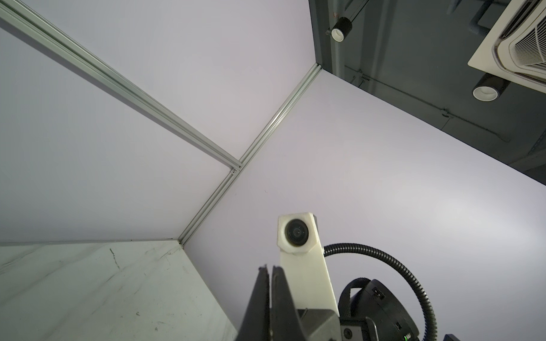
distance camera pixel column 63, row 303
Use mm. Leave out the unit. 404
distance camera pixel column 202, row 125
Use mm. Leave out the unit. 614
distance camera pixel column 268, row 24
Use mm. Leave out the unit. 582
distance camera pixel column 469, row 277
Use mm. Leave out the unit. 593
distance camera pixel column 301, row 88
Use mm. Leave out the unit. 885
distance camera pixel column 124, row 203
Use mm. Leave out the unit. 581
